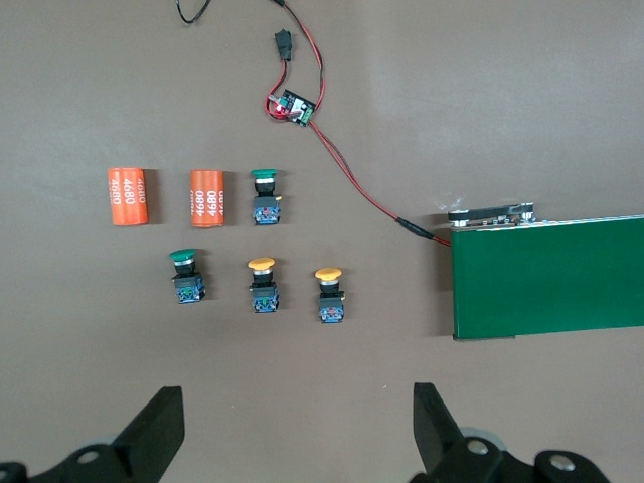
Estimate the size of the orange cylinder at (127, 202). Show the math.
Physical span ≈ 7.9 cm
Endpoints: (125, 169), (130, 225)
Apparent span = √((130 − 125)² + (225 − 169)²) = 56 px
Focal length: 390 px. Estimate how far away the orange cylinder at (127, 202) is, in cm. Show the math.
Depth = focal length × physical span / apparent span = 390 × 7.9 / 56 = 55.0 cm
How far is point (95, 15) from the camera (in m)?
0.54
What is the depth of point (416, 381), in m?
0.62
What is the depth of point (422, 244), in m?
0.58
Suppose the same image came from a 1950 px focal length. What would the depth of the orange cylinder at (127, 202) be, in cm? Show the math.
Depth = focal length × physical span / apparent span = 1950 × 7.9 / 56 = 275.1 cm
